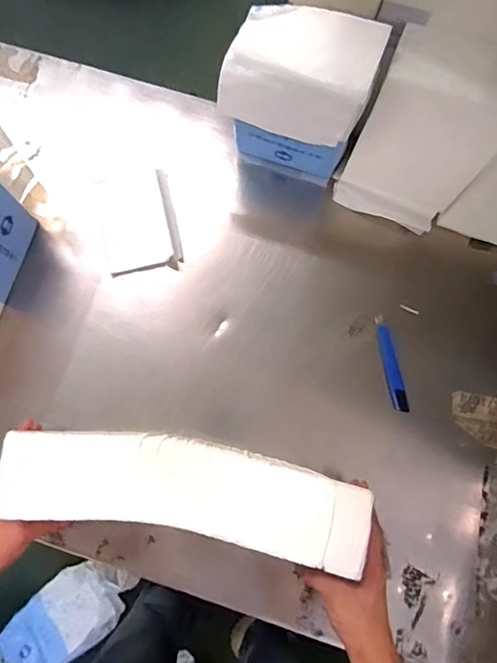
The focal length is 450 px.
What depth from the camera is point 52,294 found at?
676mm

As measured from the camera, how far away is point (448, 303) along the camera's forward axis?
694 mm

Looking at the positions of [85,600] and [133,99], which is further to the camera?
[85,600]

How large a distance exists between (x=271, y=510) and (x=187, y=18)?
70.82 inches

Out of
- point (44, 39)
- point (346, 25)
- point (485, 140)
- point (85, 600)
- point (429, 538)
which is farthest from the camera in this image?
point (44, 39)

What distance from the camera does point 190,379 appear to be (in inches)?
26.30

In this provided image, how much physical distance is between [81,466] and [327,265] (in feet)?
1.45

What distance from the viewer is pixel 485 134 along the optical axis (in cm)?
56.4

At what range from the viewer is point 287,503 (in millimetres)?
488

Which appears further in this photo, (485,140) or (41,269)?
(41,269)

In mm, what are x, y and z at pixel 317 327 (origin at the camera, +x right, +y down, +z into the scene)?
(103, -6, 684)

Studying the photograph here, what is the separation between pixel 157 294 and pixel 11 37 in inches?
64.04

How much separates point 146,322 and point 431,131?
0.47 m

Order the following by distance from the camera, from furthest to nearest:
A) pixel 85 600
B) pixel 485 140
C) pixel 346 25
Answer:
1. pixel 85 600
2. pixel 485 140
3. pixel 346 25

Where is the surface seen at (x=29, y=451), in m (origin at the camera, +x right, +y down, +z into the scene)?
(-0.234, 0.128, 0.479)

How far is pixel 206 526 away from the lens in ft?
1.58

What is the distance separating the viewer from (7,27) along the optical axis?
164.3cm

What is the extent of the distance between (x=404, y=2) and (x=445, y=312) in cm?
40.5

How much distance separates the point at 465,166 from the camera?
23.54 inches

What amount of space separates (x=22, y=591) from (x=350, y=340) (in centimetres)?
113.2

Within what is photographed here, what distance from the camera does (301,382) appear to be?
2.221 feet

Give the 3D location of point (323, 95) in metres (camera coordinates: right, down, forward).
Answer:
(0.081, -0.255, 0.488)

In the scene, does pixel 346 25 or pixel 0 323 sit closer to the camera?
pixel 346 25
